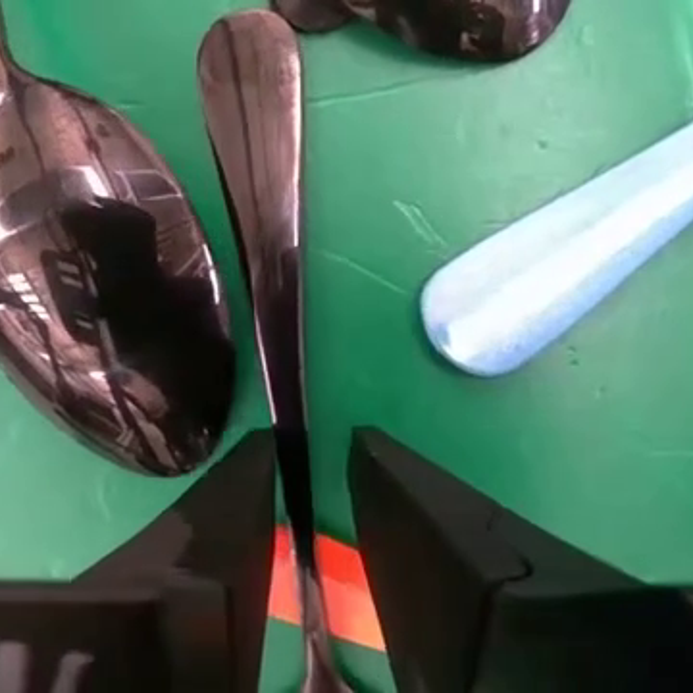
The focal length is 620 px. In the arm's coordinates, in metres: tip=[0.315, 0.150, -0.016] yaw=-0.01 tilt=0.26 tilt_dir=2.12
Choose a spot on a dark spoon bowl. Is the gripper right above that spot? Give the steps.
Dark spoon bowl: pixel (85, 289)
Spot straight below the gripper: (321, 455)
Gap right in the picture: about -0.028 m
Gap up in the picture: about 0.031 m
Picture right, in the arm's axes = (cos(yaw), sin(yaw)) = (cos(-0.01), sin(-0.01)) = (1.000, -0.010)
Picture up, in the arm's axes = (-sin(yaw), cos(yaw)) = (0.010, 1.000)
Move = gap right * picture right + gap up * picture up = -0.028 * (1.000, -0.010) + 0.031 * (0.010, 1.000) = (-0.028, 0.031) m
Target = tip + move = (0.315, 0.150) + (-0.028, 0.031) = (0.287, 0.181) m
Distance to move = sqrt((-0.028)^2 + 0.031^2) = 0.042 m
Lined up (within 0.02 m)? 0.042 >= 0.02, so no
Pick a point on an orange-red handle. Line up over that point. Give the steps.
Orange-red handle: pixel (351, 595)
Spot straight below the gripper: (321, 455)
Gap right in the picture: about 0.005 m
Gap up in the picture: about -0.019 m
Picture right, in the arm's axes = (cos(yaw), sin(yaw)) = (cos(-0.01), sin(-0.01)) = (1.000, -0.010)
Picture up, in the arm's axes = (-sin(yaw), cos(yaw)) = (0.010, 1.000)
Move = gap right * picture right + gap up * picture up = 0.005 * (1.000, -0.010) + (-0.019) * (0.010, 1.000) = (0.005, -0.019) m
Target = tip + move = (0.315, 0.150) + (0.005, -0.019) = (0.320, 0.131) m
Distance to move = sqrt(0.005^2 + (-0.019)^2) = 0.01965 m
Lined up before moving (within 0.02 m)? 0.01965 < 0.02, so yes
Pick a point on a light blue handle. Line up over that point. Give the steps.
Light blue handle: pixel (620, 212)
Spot straight below the gripper: (321, 455)
Gap right in the picture: about 0.042 m
Gap up in the picture: about 0.041 m
Picture right, in the arm's axes = (cos(yaw), sin(yaw)) = (cos(-0.01), sin(-0.01)) = (1.000, -0.010)
Picture up, in the arm's axes = (-sin(yaw), cos(yaw)) = (0.010, 1.000)
Move = gap right * picture right + gap up * picture up = 0.042 * (1.000, -0.010) + 0.041 * (0.010, 1.000) = (0.042, 0.041) m
Target = tip + move = (0.315, 0.150) + (0.042, 0.041) = (0.357, 0.191) m
Distance to move = sqrt(0.042^2 + 0.041^2) = 0.059 m
Lined up before moving (within 0.02 m)? 0.059 >= 0.02, so no
